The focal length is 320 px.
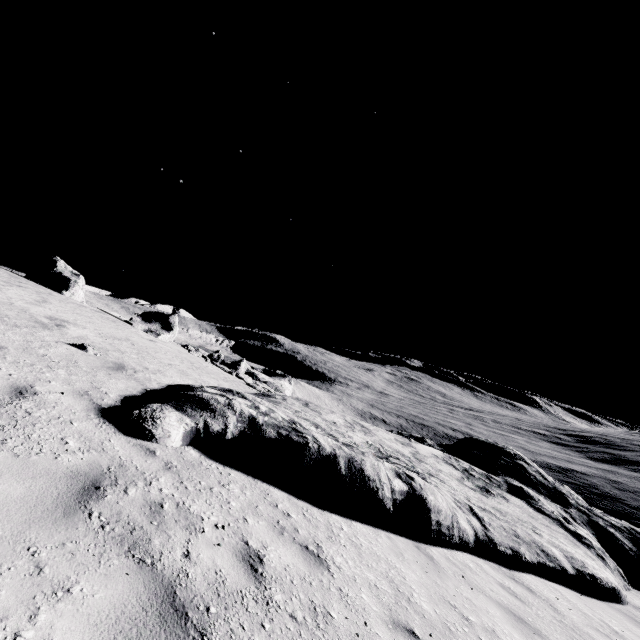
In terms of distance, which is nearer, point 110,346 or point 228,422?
point 228,422

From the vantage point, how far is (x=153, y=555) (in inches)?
120

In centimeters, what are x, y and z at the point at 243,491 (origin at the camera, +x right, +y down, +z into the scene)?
(-122, 274, 511)

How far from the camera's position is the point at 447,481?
1184cm

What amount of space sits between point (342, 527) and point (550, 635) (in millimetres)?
3809

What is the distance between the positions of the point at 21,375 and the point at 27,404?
3.73ft

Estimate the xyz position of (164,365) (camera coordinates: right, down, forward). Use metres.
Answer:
(-5.76, 1.69, 11.85)

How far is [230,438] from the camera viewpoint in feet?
20.4

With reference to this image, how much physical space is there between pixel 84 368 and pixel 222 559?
5667mm

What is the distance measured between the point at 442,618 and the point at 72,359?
8.40 m

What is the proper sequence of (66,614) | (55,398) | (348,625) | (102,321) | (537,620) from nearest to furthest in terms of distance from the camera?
(66,614) < (348,625) < (55,398) < (537,620) < (102,321)

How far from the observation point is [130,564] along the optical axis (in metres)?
2.84

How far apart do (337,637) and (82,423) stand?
432cm

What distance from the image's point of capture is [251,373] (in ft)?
178

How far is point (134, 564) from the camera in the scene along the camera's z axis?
112 inches

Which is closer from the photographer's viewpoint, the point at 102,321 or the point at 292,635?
the point at 292,635

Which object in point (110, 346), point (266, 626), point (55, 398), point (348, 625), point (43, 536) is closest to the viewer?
point (43, 536)

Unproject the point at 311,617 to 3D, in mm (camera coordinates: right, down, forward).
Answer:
(-86, 3025, 3254)

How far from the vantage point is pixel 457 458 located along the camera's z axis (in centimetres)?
1670

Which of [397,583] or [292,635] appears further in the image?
[397,583]

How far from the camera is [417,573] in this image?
5215mm

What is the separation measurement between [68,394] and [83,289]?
1977 centimetres

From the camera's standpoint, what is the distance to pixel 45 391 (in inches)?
202
